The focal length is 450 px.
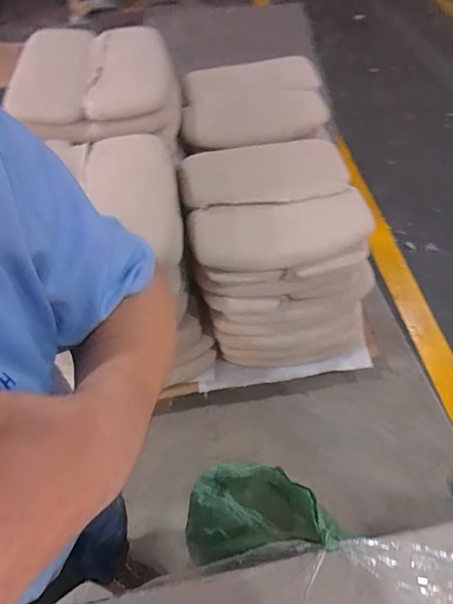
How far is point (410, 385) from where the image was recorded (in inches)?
58.64

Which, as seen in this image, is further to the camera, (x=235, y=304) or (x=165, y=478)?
(x=165, y=478)

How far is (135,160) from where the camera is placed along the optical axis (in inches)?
43.03

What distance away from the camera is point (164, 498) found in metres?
1.292

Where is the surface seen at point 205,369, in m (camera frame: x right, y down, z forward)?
(-0.064, 0.208, 1.372)

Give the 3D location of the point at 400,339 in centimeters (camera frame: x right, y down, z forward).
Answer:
(62.3, 13.4, 159.7)

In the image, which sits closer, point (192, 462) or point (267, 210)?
point (267, 210)

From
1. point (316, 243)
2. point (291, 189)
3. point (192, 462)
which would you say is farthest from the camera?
point (192, 462)

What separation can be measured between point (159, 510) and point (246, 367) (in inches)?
18.88

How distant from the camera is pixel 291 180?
48.25 inches

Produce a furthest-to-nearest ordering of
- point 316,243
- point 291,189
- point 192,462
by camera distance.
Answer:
point 192,462, point 291,189, point 316,243

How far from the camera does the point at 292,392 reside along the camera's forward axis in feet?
4.896

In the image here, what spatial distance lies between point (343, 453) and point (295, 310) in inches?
19.41

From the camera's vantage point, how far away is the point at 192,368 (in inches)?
53.88

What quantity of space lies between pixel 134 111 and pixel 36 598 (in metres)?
1.109

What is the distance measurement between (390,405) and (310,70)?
1152 millimetres

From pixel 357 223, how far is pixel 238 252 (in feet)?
1.003

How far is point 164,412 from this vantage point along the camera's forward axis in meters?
1.461

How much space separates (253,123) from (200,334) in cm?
72.4

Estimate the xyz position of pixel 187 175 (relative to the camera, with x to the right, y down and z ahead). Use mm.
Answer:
(-107, -349, 1231)

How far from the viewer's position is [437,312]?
1.789m

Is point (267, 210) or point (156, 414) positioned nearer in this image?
point (267, 210)

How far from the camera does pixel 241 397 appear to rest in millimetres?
1467
